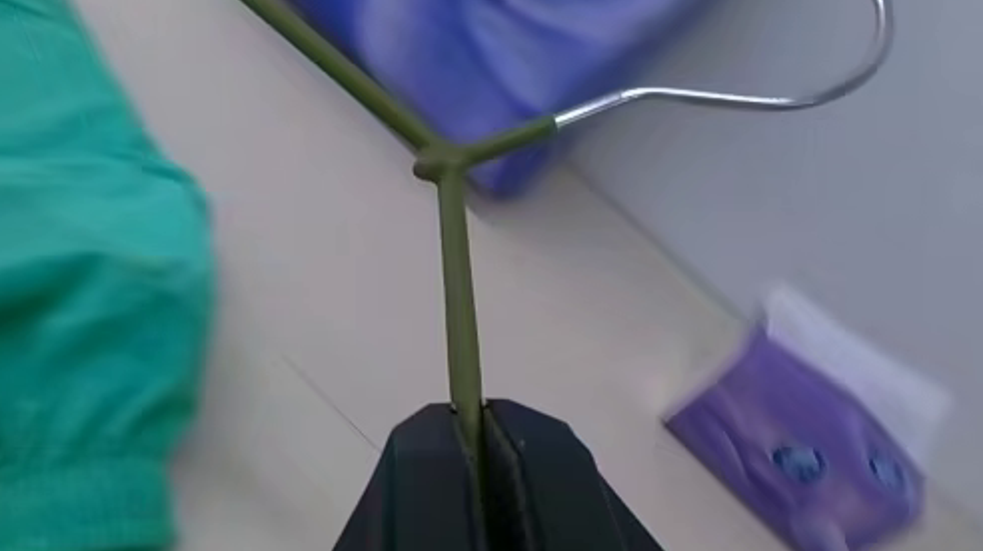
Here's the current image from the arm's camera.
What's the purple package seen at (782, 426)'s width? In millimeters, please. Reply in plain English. The estimated width of the purple package seen at (782, 426) is 112 mm.
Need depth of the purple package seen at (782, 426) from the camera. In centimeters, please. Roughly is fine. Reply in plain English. The camera sees the purple package seen at (782, 426) at a depth of 40 cm.
